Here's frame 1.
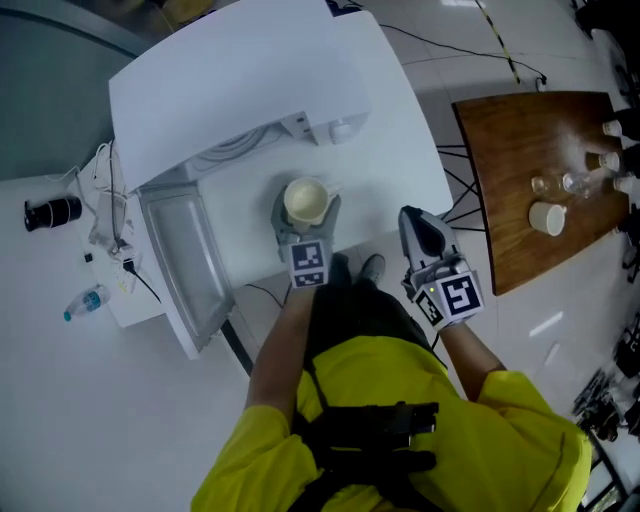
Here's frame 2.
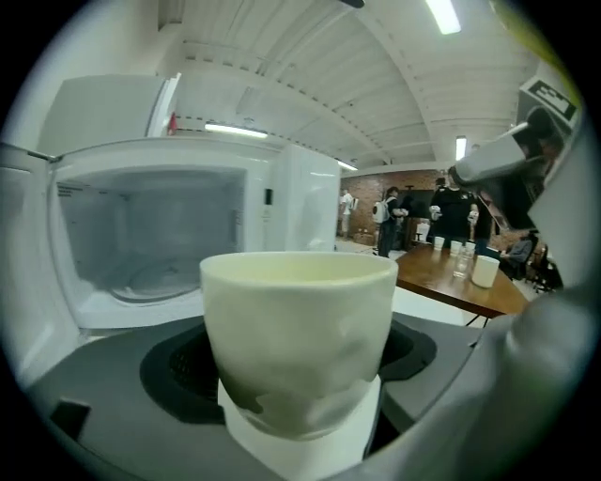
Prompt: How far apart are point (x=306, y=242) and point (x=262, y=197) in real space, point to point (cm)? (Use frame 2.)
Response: about 8.9 cm

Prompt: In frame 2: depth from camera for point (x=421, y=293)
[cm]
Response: about 33.6 cm

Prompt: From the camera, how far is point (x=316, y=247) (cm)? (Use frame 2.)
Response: about 20.8 cm

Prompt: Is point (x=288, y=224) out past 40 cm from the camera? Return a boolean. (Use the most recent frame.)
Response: false

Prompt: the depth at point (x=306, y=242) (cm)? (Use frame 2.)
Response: about 19.8 cm

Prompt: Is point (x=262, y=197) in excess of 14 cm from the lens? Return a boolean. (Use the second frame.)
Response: true

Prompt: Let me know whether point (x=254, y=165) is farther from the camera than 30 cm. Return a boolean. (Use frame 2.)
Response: false

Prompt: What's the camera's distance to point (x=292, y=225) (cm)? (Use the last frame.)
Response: about 18.0 cm

